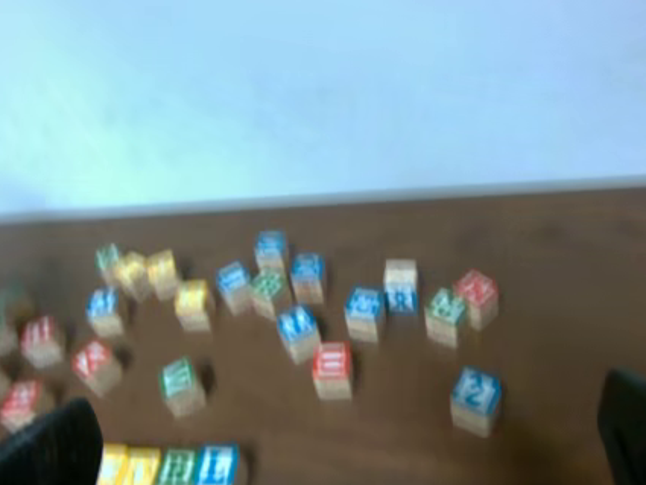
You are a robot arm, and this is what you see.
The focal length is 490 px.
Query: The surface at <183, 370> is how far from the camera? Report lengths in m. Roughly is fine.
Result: 0.44 m
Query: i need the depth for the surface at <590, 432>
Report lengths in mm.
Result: 362 mm
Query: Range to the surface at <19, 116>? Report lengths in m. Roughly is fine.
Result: 0.64 m
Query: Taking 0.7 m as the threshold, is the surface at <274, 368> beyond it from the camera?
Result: no
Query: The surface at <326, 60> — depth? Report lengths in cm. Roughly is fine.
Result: 52 cm
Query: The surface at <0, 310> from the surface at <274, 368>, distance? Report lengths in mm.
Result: 332 mm
